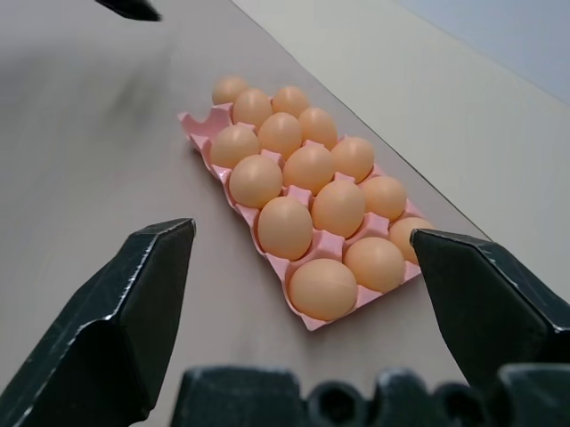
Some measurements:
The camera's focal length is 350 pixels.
is the point at (287, 124) more distant from the lens than the point at (459, 281)
(Y/N)

Y

is the point at (364, 243) more distant from the lens than the point at (280, 130)
(Y/N)

N

is the point at (372, 224) more distant from the lens than the point at (260, 99)
(Y/N)

N

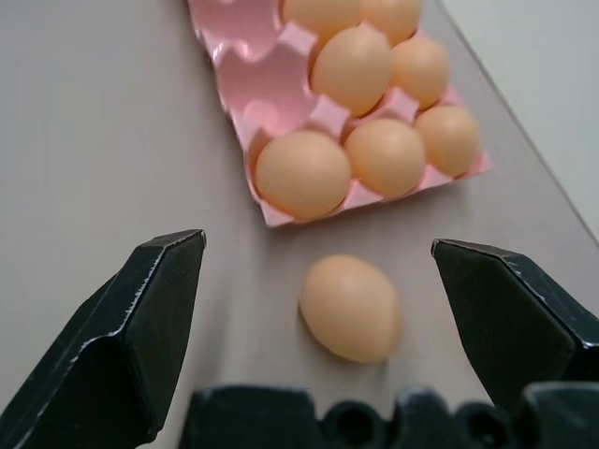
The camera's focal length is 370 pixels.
is the point at (232, 330) more distant from the lens than the point at (495, 261)
(Y/N)

Y

is the point at (251, 286) more distant from the lens than the point at (484, 368)
(Y/N)

Y

is the point at (224, 307) more distant from the lens than the point at (144, 386)
(Y/N)

Y

